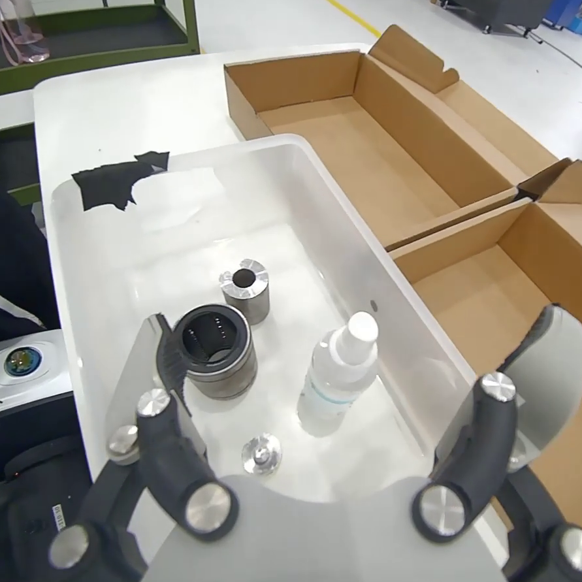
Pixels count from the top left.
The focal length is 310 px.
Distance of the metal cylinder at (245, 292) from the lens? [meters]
around 0.243 meters
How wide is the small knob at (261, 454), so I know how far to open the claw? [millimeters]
around 30 millimeters
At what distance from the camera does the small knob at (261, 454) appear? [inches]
around 8.9 inches
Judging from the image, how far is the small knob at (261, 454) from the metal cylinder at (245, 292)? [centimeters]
around 12.1 centimeters
